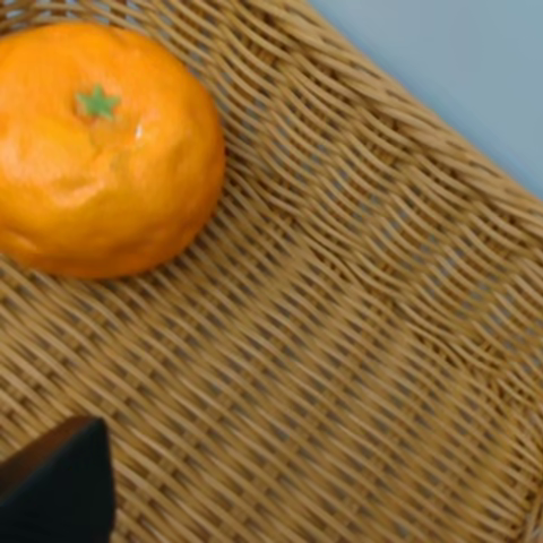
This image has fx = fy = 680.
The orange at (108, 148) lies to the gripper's left.
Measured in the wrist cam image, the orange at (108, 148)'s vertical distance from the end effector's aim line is 3.6 cm up.
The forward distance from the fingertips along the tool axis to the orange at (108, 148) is 8.3 cm.
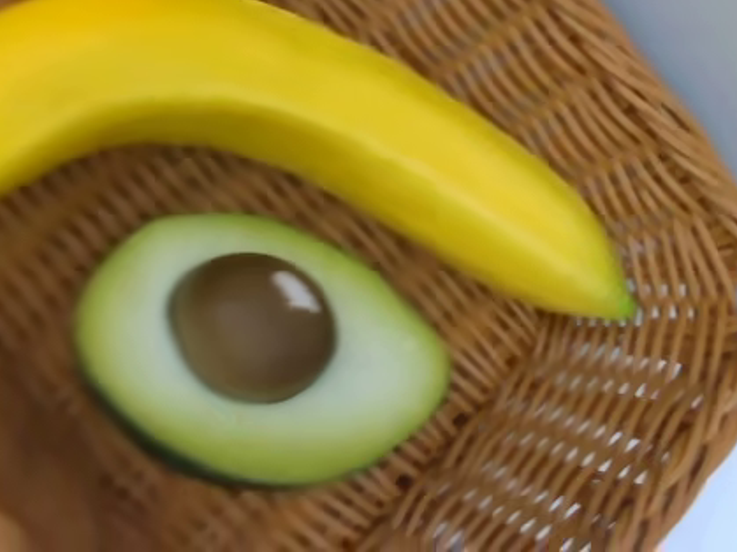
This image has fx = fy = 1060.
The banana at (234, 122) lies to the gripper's left.
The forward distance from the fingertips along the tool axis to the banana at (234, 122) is 13.1 cm.
